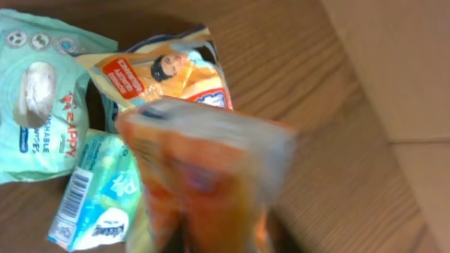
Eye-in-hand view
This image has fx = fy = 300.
Q: If the hand keeps moving straight where it points, how far until the fingertips are level with the green pack near (26, 154) in centimetres? No need to be exact. Reply in plain English.
A: The approach depth from the fingertips to the green pack near (26, 154) is about 9 cm.
Q: Along the line the hand is pointing, how far ahead of the fingertips does the red label near (118, 70) lie in centimetres? No need to be exact. Reply in plain English.
A: Depth-wise, along the approach, the red label near (118, 70) lies in front of the fingers by 12 cm.
Q: Which horizontal and vertical shift centers the end effector on the red label near (118, 70) in centimetres? No need to be exact. Reply in plain English.
A: To point right at the red label near (118, 70), I need to shift 7 cm left and 2 cm up.
